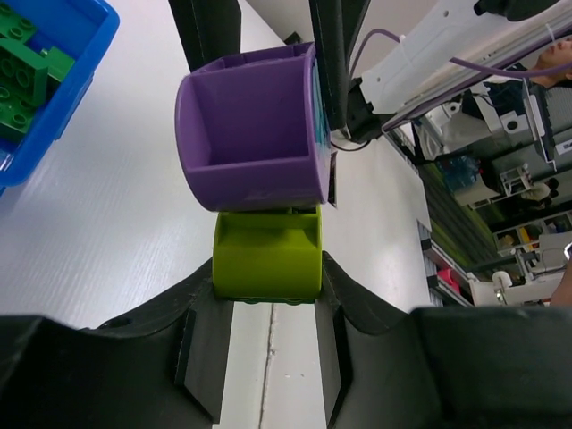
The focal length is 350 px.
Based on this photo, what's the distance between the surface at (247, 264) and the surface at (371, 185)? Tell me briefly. Just about 75 cm.
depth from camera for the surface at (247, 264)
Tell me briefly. The camera is 10 cm from the surface at (247, 264).
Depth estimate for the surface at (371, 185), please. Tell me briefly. It's roughly 82 cm from the lens.
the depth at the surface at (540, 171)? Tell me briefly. Roughly 439 cm.
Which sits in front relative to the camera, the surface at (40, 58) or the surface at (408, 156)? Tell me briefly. That would be the surface at (40, 58).
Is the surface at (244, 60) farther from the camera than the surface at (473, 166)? No
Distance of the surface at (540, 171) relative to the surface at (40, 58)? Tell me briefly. About 535 cm apart.
